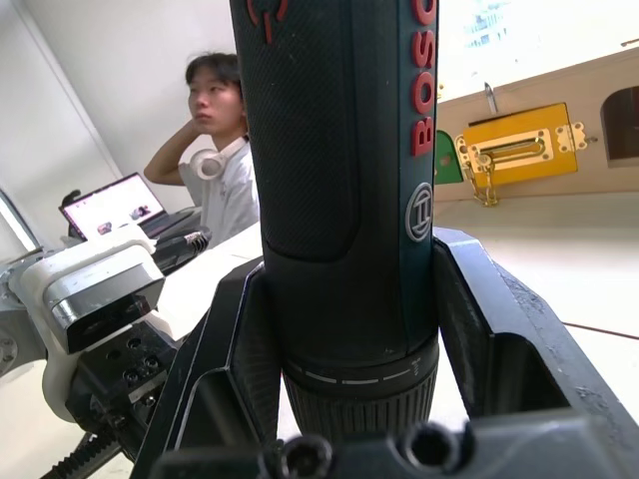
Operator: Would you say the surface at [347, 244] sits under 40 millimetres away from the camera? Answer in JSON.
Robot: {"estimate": false}
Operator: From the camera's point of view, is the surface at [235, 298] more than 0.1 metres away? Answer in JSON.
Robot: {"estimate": false}
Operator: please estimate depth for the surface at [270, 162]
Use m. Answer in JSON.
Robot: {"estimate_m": 0.068}
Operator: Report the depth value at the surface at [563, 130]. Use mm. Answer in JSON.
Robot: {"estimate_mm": 363}
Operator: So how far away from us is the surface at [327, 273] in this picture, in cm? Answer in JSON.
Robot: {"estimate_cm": 7.1}
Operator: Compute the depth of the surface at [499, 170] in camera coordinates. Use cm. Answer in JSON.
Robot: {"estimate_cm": 41.7}
